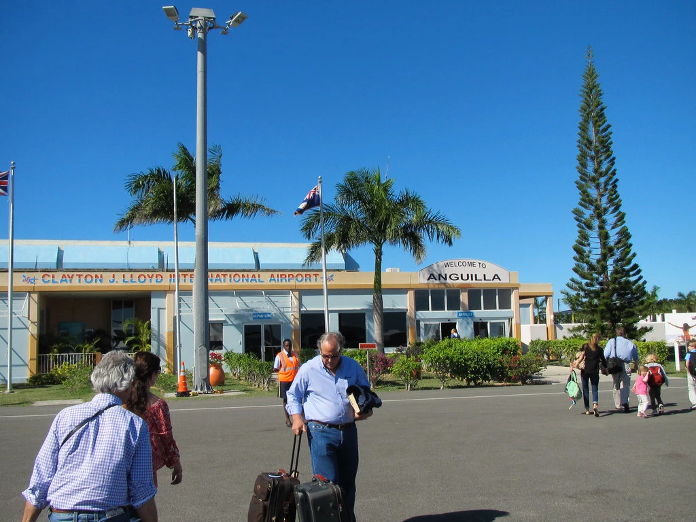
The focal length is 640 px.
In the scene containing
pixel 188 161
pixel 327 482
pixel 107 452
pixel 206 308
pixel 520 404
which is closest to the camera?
pixel 107 452

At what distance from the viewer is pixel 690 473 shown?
7.42 metres

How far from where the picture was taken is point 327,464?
16.9ft

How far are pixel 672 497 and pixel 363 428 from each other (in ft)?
19.1

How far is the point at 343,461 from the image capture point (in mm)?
5254

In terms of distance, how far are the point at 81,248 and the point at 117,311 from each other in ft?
15.7

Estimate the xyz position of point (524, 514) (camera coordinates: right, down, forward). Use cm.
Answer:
(162, 233, 593)

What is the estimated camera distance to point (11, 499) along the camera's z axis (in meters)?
6.70

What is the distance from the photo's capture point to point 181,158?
84.2ft

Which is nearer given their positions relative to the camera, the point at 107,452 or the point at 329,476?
the point at 107,452

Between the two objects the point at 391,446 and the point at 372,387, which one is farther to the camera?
the point at 372,387

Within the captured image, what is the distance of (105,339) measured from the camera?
106 feet

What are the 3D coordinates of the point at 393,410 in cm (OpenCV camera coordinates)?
(100, 328, 1409)

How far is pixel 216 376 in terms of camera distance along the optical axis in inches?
890

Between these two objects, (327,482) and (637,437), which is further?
(637,437)

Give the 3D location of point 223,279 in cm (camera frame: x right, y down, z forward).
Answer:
(-571, 86, 2967)

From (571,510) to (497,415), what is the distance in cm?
685

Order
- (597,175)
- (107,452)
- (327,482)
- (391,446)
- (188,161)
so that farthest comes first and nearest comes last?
1. (597,175)
2. (188,161)
3. (391,446)
4. (327,482)
5. (107,452)

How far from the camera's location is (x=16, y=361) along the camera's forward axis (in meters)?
26.9

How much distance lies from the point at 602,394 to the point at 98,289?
21.3m

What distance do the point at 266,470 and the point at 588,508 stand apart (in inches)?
148

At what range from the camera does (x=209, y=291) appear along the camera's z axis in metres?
30.0

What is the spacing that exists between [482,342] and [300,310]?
35.7 ft
